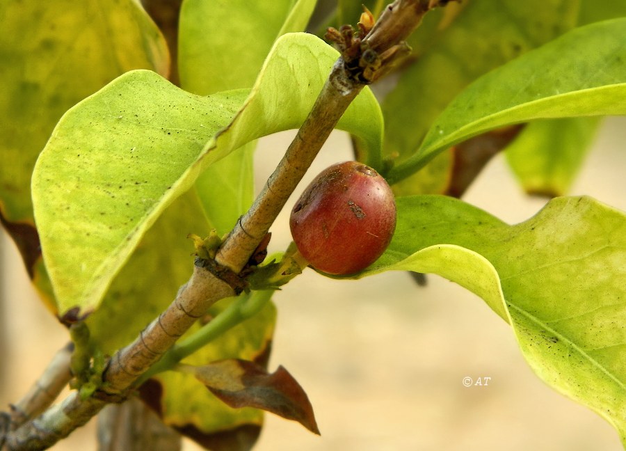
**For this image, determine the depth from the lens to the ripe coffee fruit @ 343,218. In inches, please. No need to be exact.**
It's 5 in away.

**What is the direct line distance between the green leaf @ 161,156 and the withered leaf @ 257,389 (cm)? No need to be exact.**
I'd say 5 cm.

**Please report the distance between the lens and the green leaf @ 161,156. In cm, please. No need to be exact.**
I'd estimate 12 cm.

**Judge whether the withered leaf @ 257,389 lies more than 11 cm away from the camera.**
Yes

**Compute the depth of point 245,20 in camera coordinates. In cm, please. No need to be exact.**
It's 17 cm away.

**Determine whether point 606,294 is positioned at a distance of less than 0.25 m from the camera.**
Yes

